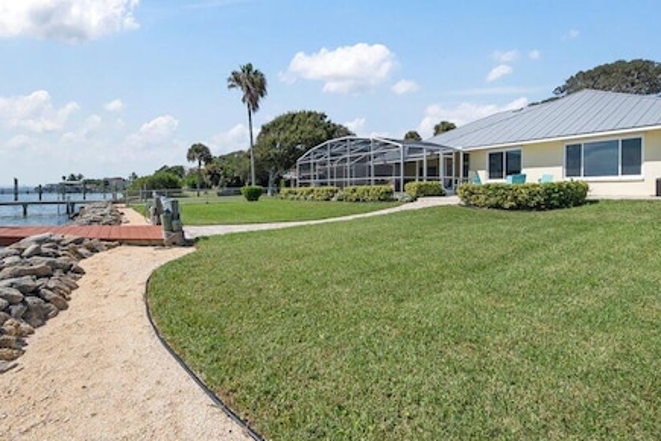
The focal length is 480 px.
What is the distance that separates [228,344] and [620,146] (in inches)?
592

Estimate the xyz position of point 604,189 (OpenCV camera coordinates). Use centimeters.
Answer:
(892, -102, 1568)

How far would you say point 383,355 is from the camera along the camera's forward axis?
419 centimetres

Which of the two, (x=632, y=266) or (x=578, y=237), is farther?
(x=578, y=237)

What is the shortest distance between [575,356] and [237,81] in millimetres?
40640

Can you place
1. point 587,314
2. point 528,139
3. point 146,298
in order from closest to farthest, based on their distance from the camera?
point 587,314 → point 146,298 → point 528,139

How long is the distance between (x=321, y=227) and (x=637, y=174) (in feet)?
33.5

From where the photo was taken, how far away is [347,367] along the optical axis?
3999 mm

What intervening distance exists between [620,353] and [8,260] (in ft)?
28.4

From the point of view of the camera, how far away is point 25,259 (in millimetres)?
7876

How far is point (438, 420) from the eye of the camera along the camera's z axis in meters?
3.26

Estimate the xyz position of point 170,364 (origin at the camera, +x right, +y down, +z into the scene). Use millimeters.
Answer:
(-1502, 1350, 4516)

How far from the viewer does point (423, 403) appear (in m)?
3.45

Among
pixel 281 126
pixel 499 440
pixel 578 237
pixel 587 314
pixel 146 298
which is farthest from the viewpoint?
pixel 281 126

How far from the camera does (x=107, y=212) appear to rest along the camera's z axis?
2254 centimetres

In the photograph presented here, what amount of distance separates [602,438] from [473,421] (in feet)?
2.56

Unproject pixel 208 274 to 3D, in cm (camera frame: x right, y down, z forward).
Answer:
(-184, 82, 726)

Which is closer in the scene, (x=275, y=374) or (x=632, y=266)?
(x=275, y=374)

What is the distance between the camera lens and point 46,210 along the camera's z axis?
39156 millimetres

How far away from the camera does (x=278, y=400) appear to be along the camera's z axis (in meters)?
3.64

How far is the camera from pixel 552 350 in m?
4.23

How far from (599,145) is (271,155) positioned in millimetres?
32889
